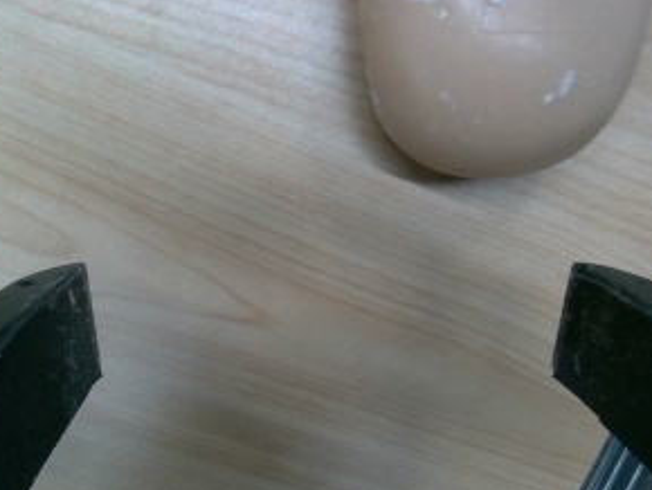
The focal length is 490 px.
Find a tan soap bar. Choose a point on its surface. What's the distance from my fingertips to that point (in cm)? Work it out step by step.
Where the fingertips would meet: pixel (336, 295), depth ≈ 11.2 cm
Tan soap bar: pixel (502, 75), depth ≈ 8.8 cm
Forward = object depth - fingertip depth = 8.8 - 11.2 = -2.4 cm
Right of the fingertips ≈ 2.8 cm
Down from the fingertips ≈ -4.1 cm
Straight-line distance = sqrt(forward^2 + right^2 + down^2) = sqrt((-2.4)^2 + 2.8^2 + (-4.1)^2) = 5.5 cm
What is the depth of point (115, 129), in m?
0.112
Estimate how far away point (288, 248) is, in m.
0.118
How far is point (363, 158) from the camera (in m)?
0.114
